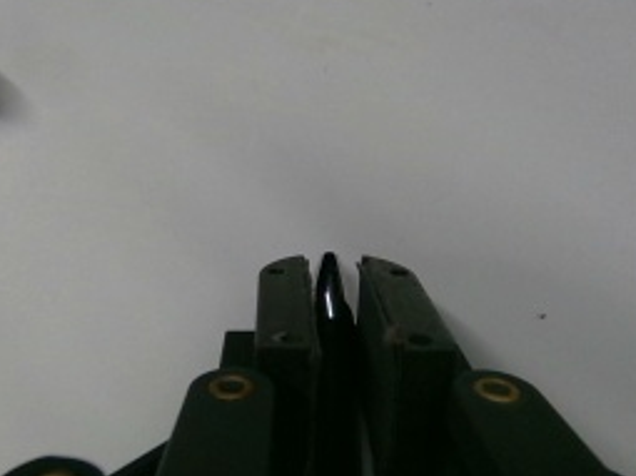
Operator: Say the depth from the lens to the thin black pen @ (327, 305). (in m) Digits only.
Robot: 0.095
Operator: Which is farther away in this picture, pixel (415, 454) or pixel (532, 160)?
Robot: pixel (532, 160)
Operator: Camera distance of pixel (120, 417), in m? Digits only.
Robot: 0.109
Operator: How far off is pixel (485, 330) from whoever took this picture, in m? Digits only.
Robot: 0.114
